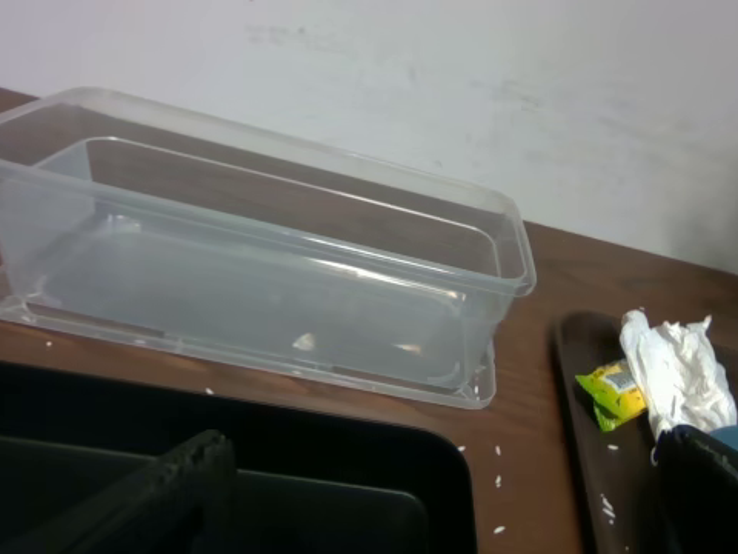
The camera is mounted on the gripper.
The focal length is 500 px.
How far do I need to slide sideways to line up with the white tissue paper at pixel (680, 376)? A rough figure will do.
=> 0.17 metres right.
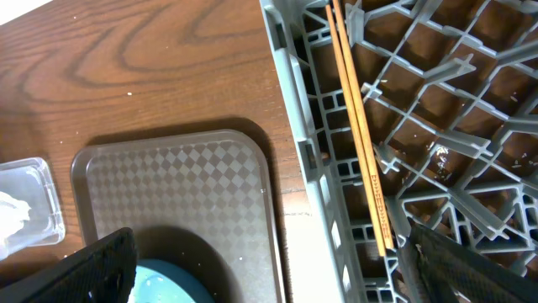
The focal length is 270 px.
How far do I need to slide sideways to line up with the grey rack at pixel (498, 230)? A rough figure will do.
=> 0.14 metres right.
